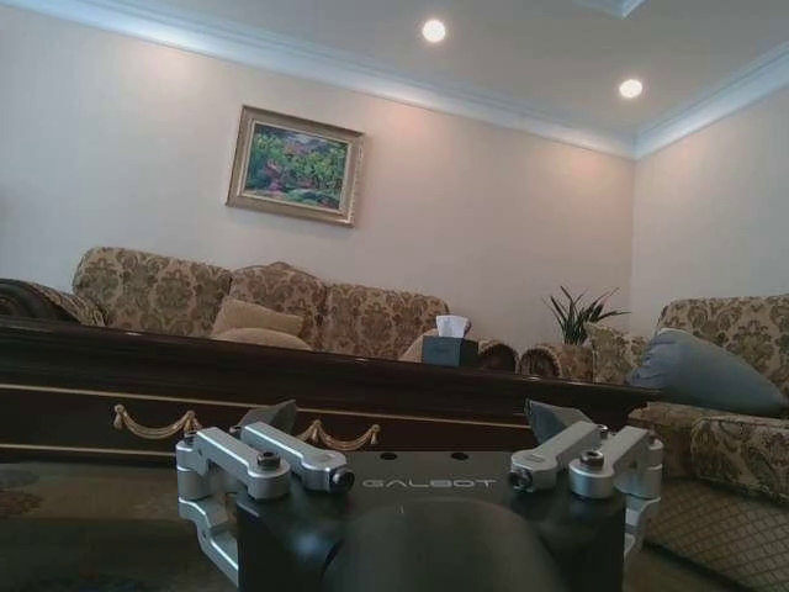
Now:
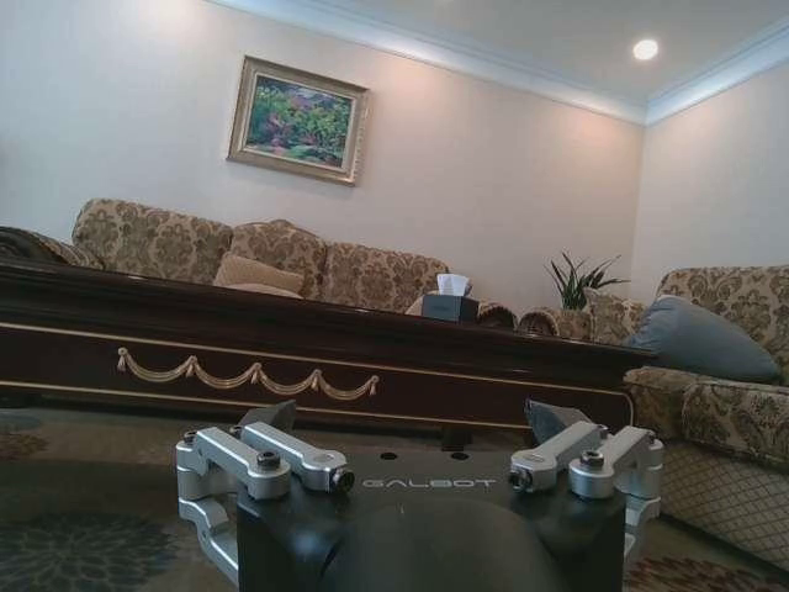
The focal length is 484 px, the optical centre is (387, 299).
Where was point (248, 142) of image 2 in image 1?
[246, 187]
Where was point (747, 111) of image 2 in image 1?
[733, 144]
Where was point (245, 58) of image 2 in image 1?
[243, 107]
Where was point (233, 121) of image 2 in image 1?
[232, 167]
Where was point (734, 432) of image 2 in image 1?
[745, 469]
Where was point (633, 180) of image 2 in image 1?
[626, 213]
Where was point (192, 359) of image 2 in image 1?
[190, 414]
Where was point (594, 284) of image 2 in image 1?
[594, 317]
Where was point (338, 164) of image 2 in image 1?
[335, 206]
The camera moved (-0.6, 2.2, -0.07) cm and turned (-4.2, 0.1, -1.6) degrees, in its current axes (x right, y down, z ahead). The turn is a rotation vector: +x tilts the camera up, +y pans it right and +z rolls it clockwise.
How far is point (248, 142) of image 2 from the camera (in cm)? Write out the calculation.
Same point in image 1: (246, 187)
Lens distortion: small
Without the rotation = (246, 187) rotated by (4.2, -0.1, 1.6) degrees = (246, 145)
Shift in y = 145 - 142 = 3 px, too small to triangulate
Depth by eye ~ 296.8 cm
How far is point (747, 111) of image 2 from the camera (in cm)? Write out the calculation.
Same point in image 1: (733, 144)
Lens distortion: small
Without the rotation = (733, 144) rotated by (4.2, -0.1, 1.6) degrees = (746, 114)
Shift in y = 114 - 111 = 3 px, too small to triangulate
Depth by eye ~ 297.0 cm
